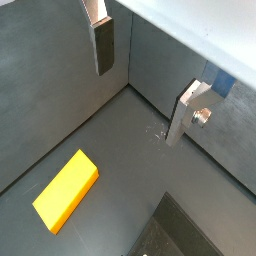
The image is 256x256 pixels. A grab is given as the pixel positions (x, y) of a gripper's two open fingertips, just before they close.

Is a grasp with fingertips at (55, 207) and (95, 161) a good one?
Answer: No

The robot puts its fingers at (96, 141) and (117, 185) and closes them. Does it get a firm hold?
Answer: No

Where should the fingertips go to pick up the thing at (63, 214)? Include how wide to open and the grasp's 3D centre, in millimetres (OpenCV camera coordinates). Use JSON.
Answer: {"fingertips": [[62, 166], [82, 216]], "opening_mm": 85, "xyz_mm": [-96, 82, 280]}

